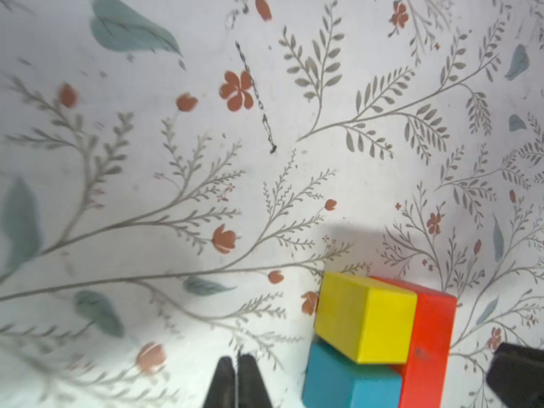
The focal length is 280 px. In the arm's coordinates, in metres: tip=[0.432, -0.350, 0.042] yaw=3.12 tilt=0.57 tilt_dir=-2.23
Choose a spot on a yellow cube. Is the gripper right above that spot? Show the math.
Yellow cube: at (364, 315)
Where the gripper would land: (211, 334)
Gap right in the image ~ 0.059 m
Gap up in the image ~ 0.009 m
Image right, in the arm's axes = (cos(yaw), sin(yaw)) = (cos(3.12), sin(3.12)) = (-1.000, 0.022)
Image up, in the arm's axes = (-sin(yaw), cos(yaw)) = (-0.022, -1.000)
Move = gap right * image right + gap up * image up = 0.059 * (-1.000, 0.022) + 0.009 * (-0.022, -1.000) = (-0.059, -0.008) m
Target = tip + move = (0.432, -0.350) + (-0.059, -0.008) = (0.373, -0.358) m
Length of the move = sqrt((-0.059)**2 + (-0.008)**2) = 0.060 m
Lined up (within 0.02 m)? 0.060 >= 0.02, so no
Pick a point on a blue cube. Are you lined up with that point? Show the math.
Blue cube: at (351, 396)
Where the gripper would land: (211, 334)
Gap right in the image ~ 0.052 m
Gap up in the image ~ -0.022 m
Image right, in the arm's axes = (cos(yaw), sin(yaw)) = (cos(3.12), sin(3.12)) = (-1.000, 0.022)
Image up, in the arm's axes = (-sin(yaw), cos(yaw)) = (-0.022, -1.000)
Move = gap right * image right + gap up * image up = 0.052 * (-1.000, 0.022) + (-0.022) * (-0.022, -1.000) = (-0.052, 0.023) m
Target = tip + move = (0.432, -0.350) + (-0.052, 0.023) = (0.380, -0.327) m
Length of the move = sqrt((-0.052)**2 + 0.023**2) = 0.057 m
Lined up (within 0.02 m)? 0.057 >= 0.02, so no
